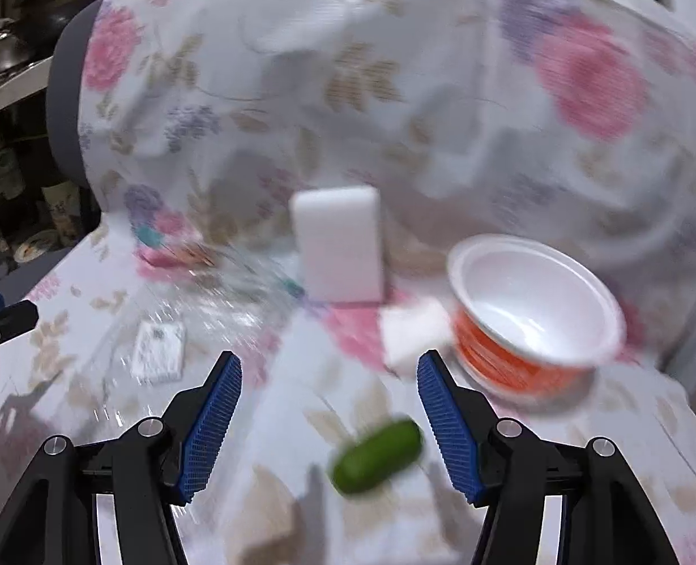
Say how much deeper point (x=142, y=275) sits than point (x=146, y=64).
Approximately 8.6 cm.
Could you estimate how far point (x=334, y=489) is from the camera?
18.2 cm or so.
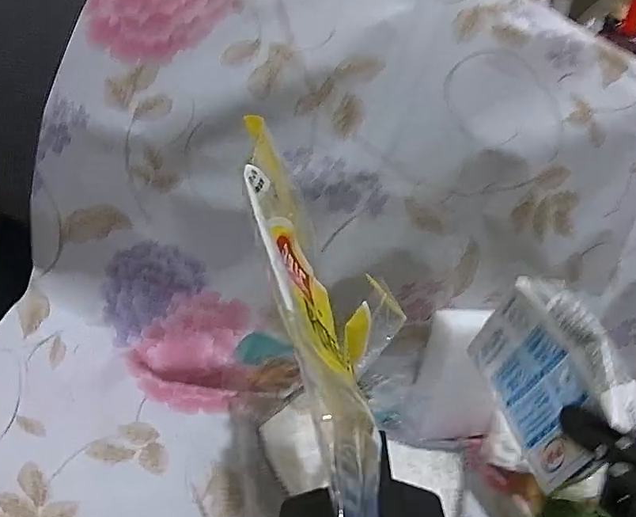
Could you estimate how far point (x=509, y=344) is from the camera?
26.1 cm or so.
